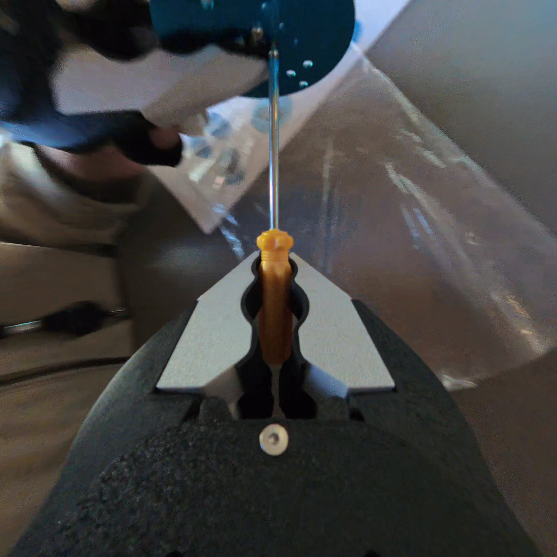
The range from the camera to the point at column 98, row 212 is 23.0 cm.
Judging by eye, the point at column 208, row 259 is 22.0 cm from the camera.
From the viewpoint of this photo, the point at column 126, row 126 is 11.2 cm away.
Ranking the point at column 386, row 59 and the point at column 261, row 60 by depth, the farther comes out as the point at column 386, row 59.
The distance between the camera and the point at column 150, row 119 comes out to 11.2 cm.
The range from the camera to the point at column 98, row 100 is 10.7 cm.
